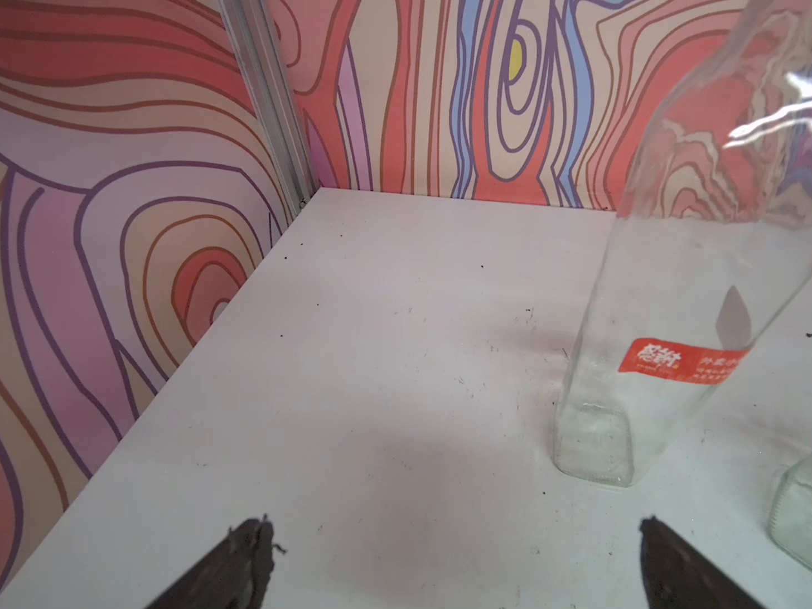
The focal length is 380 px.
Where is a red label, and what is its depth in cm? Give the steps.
Pixel: (658, 358)
Endpoints: (626, 355), (735, 368)
Size in the image = sqrt((735 - 626)**2 + (368 - 355)**2) = 110 px
Physical size ~ 4.1 cm
Distance = focal length * physical size / size in the image = 380 * 4.1 / 110 = 14.2 cm
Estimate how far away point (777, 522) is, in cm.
22.0
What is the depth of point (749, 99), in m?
0.10
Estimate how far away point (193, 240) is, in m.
0.36
